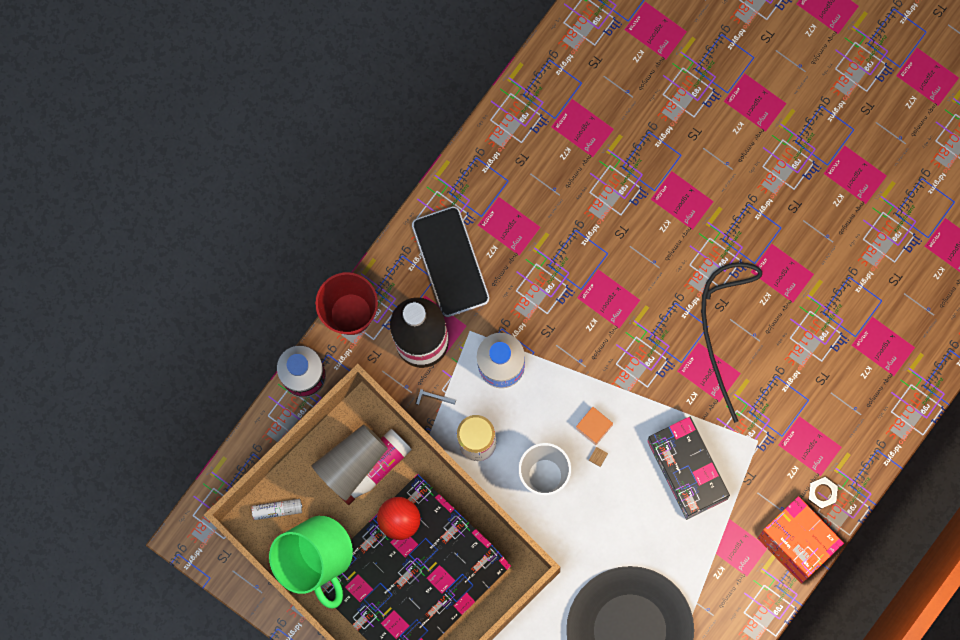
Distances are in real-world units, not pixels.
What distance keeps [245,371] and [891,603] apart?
1.142 m

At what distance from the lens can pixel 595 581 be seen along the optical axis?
17.200ft

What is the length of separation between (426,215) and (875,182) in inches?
25.40

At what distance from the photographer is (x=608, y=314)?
209.19 inches

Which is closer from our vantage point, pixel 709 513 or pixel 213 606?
pixel 709 513

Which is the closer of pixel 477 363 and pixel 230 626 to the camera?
pixel 477 363

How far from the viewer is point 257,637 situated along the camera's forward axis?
6.184m

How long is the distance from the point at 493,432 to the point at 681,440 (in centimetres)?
26.8

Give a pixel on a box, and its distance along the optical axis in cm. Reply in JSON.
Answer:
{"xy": [688, 468], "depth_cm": 520.3}

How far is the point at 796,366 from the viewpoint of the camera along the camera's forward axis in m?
5.298

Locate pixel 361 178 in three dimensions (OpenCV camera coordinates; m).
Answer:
(-0.200, -0.239, 6.282)

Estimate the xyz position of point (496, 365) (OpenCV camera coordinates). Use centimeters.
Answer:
(2.3, 6.3, 518.0)

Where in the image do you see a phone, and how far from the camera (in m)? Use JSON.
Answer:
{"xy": [450, 261], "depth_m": 5.320}

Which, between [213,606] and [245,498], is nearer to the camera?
[245,498]

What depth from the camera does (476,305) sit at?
5.311 m

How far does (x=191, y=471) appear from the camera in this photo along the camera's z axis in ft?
20.415

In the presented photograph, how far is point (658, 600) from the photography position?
525.0 centimetres

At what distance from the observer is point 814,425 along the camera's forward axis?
17.345ft

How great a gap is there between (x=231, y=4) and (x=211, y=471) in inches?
50.23
